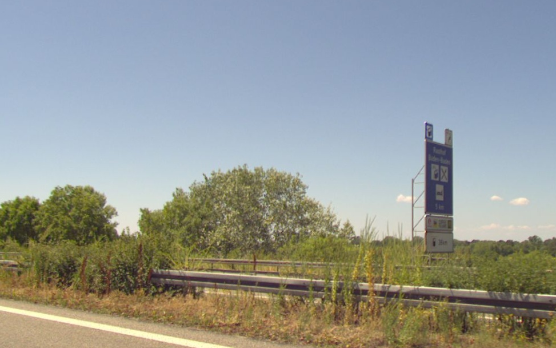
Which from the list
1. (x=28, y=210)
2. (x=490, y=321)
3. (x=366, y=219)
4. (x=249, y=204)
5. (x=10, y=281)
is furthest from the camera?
(x=28, y=210)

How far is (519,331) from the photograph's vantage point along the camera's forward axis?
734cm

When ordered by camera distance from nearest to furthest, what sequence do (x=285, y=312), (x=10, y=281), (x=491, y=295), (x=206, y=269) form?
1. (x=491, y=295)
2. (x=285, y=312)
3. (x=206, y=269)
4. (x=10, y=281)

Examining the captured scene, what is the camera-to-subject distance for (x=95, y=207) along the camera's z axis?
66.0m

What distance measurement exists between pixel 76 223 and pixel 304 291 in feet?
190

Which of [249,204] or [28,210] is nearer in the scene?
[249,204]

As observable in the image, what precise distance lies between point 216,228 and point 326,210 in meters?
10.5

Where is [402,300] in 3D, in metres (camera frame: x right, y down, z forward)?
(1.85, 1.83, 8.35)

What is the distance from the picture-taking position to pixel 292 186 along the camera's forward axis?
51.3 m

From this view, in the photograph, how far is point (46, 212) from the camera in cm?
6413

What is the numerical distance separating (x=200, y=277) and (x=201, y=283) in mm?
135

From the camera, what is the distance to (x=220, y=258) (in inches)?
483

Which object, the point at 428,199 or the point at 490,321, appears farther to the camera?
the point at 428,199

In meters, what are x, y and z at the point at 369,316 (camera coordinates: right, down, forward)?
(1.49, 2.25, 9.11)

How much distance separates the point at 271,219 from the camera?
53.7 meters

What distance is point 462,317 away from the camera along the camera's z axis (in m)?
8.69

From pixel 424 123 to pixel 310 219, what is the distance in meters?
27.1

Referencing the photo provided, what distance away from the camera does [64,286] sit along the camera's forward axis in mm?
15206

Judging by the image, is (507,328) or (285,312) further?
(285,312)

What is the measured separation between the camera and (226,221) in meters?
57.9

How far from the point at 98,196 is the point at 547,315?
7546cm

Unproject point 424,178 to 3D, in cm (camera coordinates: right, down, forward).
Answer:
(745, 22, 2901)

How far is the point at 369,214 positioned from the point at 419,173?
21.6 m
